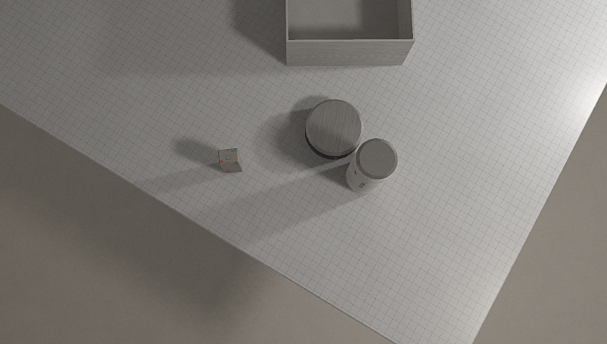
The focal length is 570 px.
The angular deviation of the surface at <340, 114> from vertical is 90 degrees.
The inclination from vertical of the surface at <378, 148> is 90 degrees.
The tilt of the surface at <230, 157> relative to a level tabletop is 0 degrees.
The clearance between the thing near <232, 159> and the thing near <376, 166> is 15.2 centimetres.
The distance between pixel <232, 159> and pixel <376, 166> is 19.5 centimetres.
